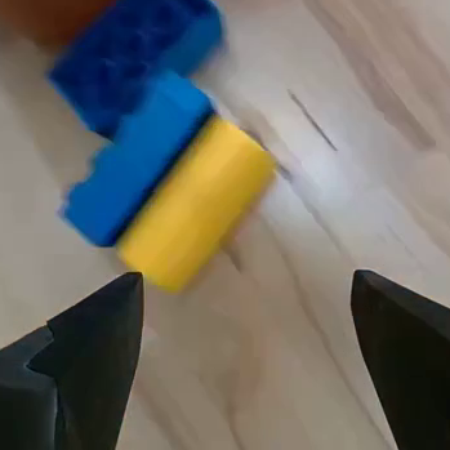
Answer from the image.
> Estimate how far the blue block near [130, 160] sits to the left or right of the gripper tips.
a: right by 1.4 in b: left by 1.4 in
b
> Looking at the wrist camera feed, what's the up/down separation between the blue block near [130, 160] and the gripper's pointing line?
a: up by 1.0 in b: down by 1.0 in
a
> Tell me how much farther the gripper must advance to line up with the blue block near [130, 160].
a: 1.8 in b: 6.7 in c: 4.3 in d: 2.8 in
a
